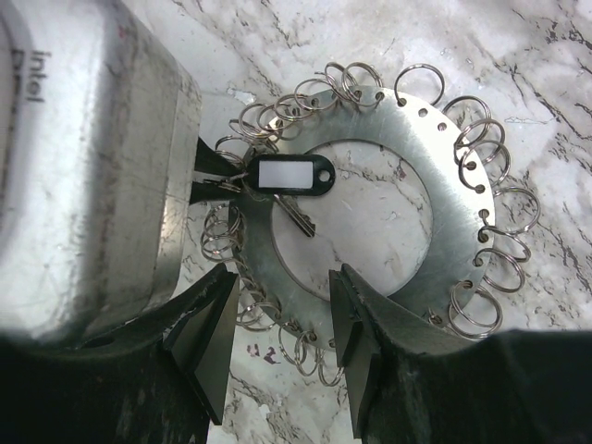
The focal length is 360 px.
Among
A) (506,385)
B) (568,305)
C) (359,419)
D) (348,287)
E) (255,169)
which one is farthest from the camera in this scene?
(255,169)

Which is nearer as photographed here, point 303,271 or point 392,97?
point 392,97

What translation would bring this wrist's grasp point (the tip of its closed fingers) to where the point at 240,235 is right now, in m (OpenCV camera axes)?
(-0.028, -0.013, 0.062)

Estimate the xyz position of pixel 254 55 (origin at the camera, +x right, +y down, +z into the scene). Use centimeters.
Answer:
(-2.5, -9.7, 20.6)

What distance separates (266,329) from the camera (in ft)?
0.690

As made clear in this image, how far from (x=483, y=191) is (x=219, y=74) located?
15.9 cm

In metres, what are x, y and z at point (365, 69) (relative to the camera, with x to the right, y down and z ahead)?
(0.034, -0.079, 0.185)

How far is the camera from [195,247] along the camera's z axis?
0.740ft

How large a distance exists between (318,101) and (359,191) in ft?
0.174

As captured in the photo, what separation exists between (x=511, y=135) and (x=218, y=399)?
163 mm

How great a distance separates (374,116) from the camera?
0.184 meters

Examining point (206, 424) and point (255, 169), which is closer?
point (206, 424)

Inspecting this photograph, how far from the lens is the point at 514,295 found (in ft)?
0.542

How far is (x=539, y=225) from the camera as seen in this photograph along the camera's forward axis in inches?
6.32

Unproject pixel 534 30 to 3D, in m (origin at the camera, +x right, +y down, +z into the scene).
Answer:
(0.104, -0.086, 0.158)

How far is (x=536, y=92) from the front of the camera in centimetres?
15.9

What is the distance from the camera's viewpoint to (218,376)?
11.4 cm

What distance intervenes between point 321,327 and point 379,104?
0.122 m

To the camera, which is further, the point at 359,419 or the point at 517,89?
the point at 517,89

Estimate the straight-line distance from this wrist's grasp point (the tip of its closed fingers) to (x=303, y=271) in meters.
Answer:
0.053

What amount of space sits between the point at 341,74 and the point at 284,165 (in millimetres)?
56

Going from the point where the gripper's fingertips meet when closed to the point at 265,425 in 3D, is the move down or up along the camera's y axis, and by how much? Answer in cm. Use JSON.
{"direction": "down", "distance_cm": 9.9}

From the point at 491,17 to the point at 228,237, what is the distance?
0.173 metres

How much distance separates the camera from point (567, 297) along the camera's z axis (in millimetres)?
158

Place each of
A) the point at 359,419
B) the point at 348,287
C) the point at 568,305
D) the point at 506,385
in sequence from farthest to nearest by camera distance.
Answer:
the point at 568,305 → the point at 348,287 → the point at 359,419 → the point at 506,385

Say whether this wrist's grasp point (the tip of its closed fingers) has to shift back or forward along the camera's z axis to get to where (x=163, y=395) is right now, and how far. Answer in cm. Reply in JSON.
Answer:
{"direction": "back", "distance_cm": 7.8}

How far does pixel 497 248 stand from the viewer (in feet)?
0.548
